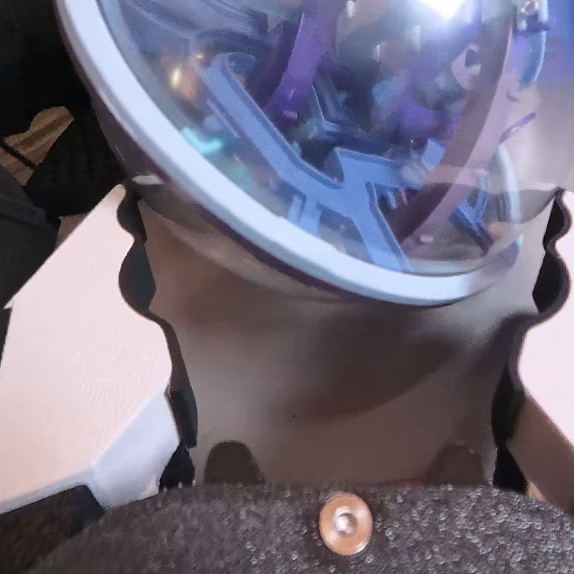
| the spot at pixel <99, 191> distance from lens | 33.7 cm |
| the maze ball near <335, 28> camera range | 8.4 cm |
| depth at the spot at pixel <57, 65> | 40.7 cm |
| direct distance the spot at pixel <99, 191>–the maze ball near <335, 28> | 29.1 cm |
